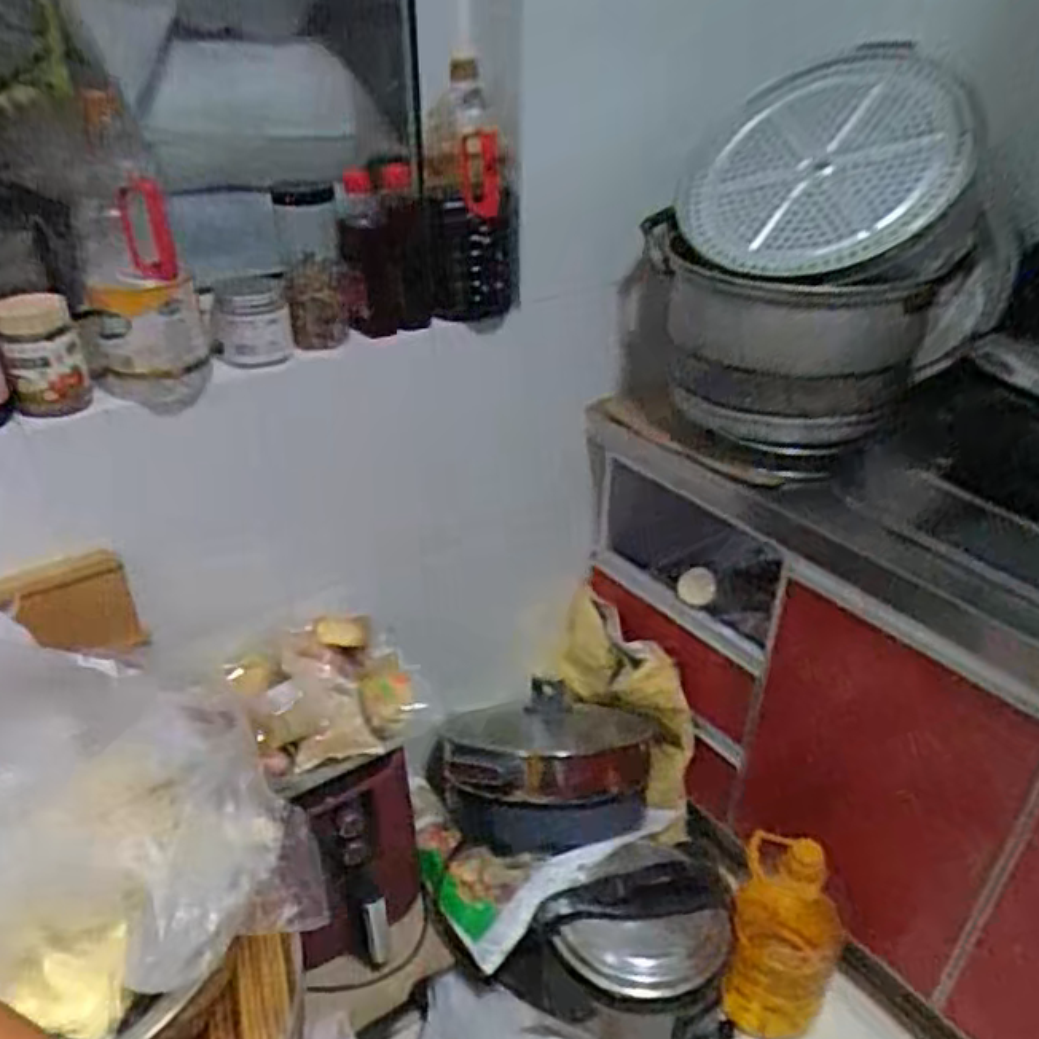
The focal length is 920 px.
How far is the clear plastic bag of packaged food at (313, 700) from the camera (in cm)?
114.1
